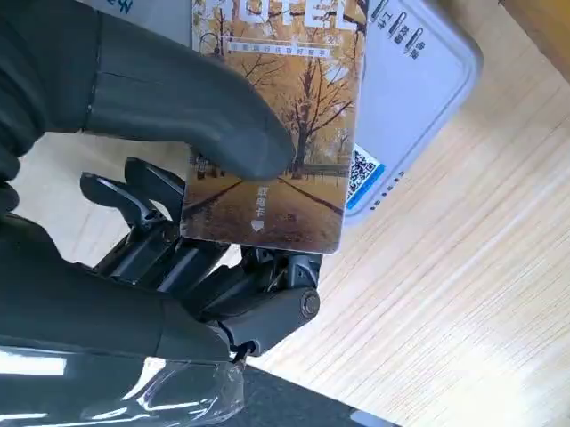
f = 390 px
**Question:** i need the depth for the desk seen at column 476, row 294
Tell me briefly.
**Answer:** Maybe 0.23 meters.

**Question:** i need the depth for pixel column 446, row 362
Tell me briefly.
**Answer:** Maybe 0.26 meters.

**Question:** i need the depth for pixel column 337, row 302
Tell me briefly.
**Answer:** Maybe 0.22 meters.

